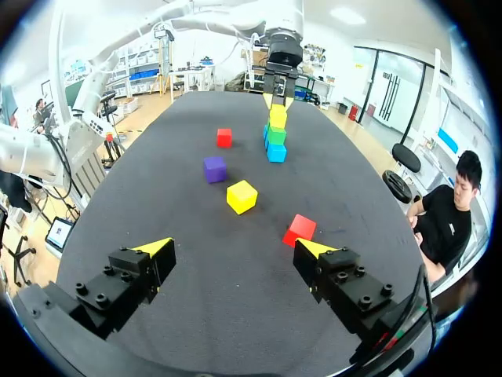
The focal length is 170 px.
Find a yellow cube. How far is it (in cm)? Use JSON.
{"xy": [241, 194], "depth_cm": 21.7}
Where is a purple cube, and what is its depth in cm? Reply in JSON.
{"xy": [215, 166], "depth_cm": 25.5}
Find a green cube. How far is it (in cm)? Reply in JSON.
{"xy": [276, 135], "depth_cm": 31.0}
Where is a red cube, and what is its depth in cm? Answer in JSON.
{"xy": [302, 228], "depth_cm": 18.5}
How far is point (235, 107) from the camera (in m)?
0.561
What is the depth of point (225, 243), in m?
0.196
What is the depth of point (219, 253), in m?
0.186
